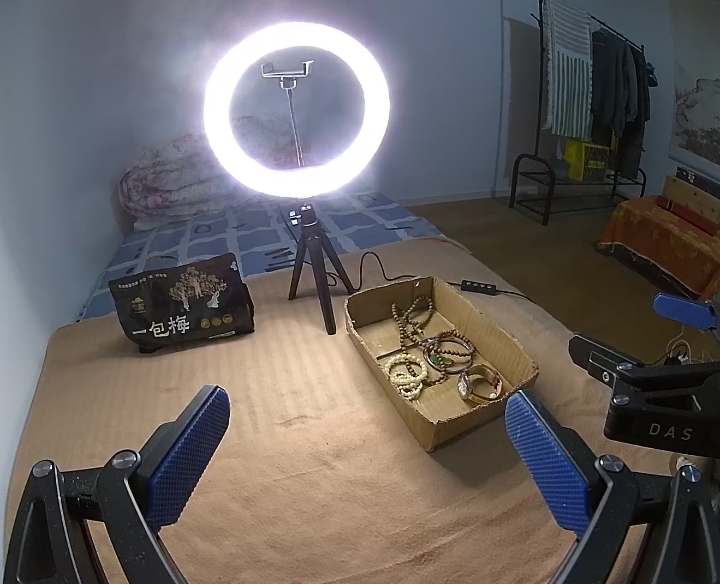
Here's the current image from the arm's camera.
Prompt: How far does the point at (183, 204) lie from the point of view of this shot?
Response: Estimated at 108.5 cm.

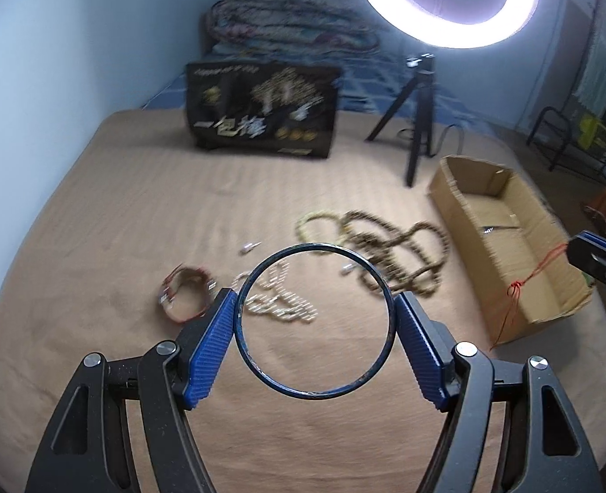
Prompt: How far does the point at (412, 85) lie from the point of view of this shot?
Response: Estimated at 33.4 cm.

